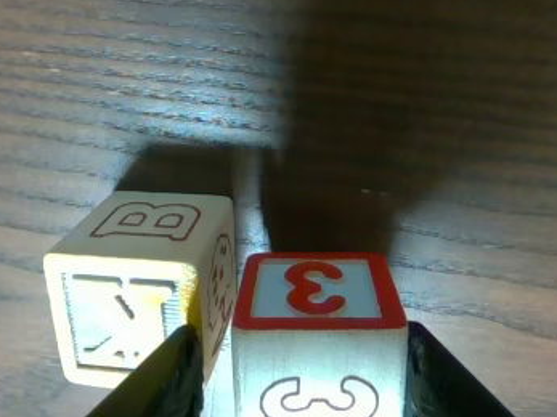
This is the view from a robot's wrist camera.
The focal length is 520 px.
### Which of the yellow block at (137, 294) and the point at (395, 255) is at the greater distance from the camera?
Between the yellow block at (137, 294) and the point at (395, 255), the more distant from the lens is the point at (395, 255).

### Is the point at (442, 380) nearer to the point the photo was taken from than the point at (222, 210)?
yes

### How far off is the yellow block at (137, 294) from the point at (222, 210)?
From the point at (222, 210) to the yellow block at (137, 294) it is 2.6 cm.

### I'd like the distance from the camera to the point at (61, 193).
In camera coordinates, the point at (61, 193) has a depth of 12.7 cm.

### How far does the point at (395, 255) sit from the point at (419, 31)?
In the real scene, the point at (419, 31) and the point at (395, 255) are separated by 5.1 cm, point to point.

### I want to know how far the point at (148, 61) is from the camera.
The point at (148, 61) lies at roughly 11.1 cm from the camera.

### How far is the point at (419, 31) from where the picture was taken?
Measured from the camera, the point at (419, 31) is 10.1 cm away.

